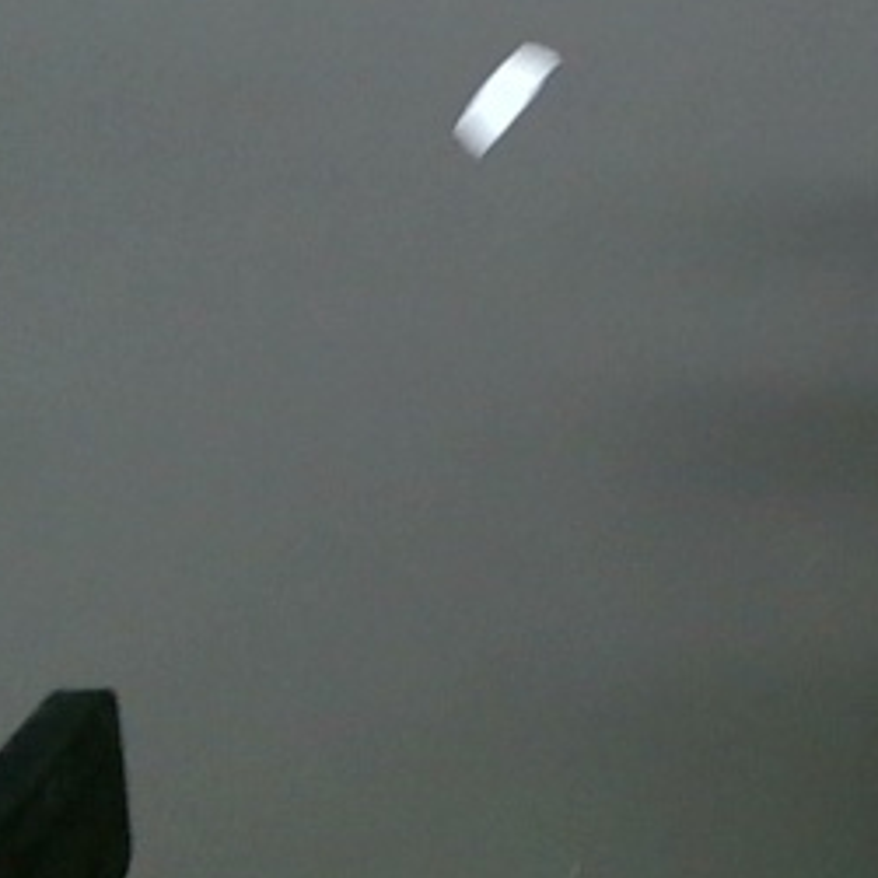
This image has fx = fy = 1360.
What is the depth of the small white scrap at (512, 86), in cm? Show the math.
Physical size: about 5.4 cm
Endpoints: (459, 148), (545, 48)
Size in the image = sqrt((545 - 459)^2 + (148 - 48)^2) = 132 px
Distance from the camera = focal length * physical size / size in the image = 1360 * 5.4 / 132 = 55.6 cm
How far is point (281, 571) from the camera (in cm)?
61.0
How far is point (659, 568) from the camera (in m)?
0.597
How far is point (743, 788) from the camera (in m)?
0.625
